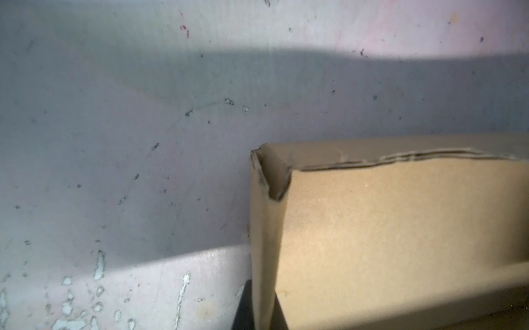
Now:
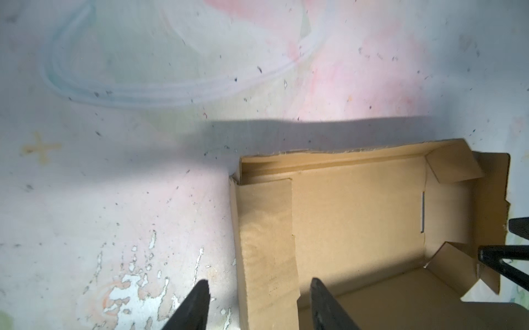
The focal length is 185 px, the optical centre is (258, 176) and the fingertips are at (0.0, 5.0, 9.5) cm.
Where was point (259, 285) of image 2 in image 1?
out of view
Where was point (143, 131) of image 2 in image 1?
[51, 56]
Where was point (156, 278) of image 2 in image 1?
[112, 322]
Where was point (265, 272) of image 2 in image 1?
out of view
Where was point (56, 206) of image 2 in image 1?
out of view
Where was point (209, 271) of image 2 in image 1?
[201, 306]
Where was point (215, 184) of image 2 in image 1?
[209, 170]
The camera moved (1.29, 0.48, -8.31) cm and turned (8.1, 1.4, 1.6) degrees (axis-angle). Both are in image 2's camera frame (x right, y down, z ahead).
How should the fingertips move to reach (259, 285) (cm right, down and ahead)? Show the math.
Same point in image 1: out of view, so can't triangulate
Depth by eye ≈ 14.5 cm
Right of the camera ≈ 0.1 cm
Down from the camera ≈ 8.0 cm
Offset = (right, down, depth) - fingertips = (0.1, 8.0, 14.5) - (0.0, 5.0, 9.5) = (0.1, 3.0, 5.0) cm
Between the fingers? no
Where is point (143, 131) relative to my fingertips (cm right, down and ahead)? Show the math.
Same point in image 1: (51, 56)
Lens distortion: small
With the camera's turn undone = (51, 56) rotated by (-8.1, -1.4, -1.6) degrees = (54, 93)
Shift in x = 54 - 143 = -89 px
Pixels from centre = 54 - 258 = -204 px
Depth = (focal length * move right - pixels from centre * move ahead) / shift = (185 * 1.29 - (-204) * (-8.31)) / (-89) = (238.65 - 1695.24) / (-89) = -1456.59 / (-89) = 16.4 cm
Right of the camera ≈ -10.1 cm
Down from the camera ≈ -3.8 cm
Offset = (right, down, depth) - fingertips = (-10.1, -3.8, 16.4) - (0.0, 5.0, 9.5) = (-10.1, -8.8, 6.9) cm
Between the fingers? no
